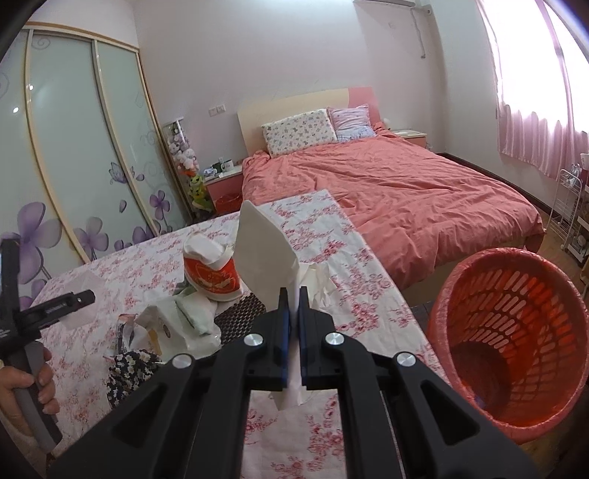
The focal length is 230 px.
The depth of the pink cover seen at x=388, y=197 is 3.2 feet.
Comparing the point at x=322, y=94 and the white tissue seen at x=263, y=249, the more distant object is the point at x=322, y=94.
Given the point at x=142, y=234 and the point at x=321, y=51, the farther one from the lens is the point at x=321, y=51.
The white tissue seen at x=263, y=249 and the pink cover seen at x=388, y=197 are 3.2 feet apart.
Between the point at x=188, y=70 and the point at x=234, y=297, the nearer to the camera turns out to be the point at x=234, y=297.
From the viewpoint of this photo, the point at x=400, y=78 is 6.7 feet away.
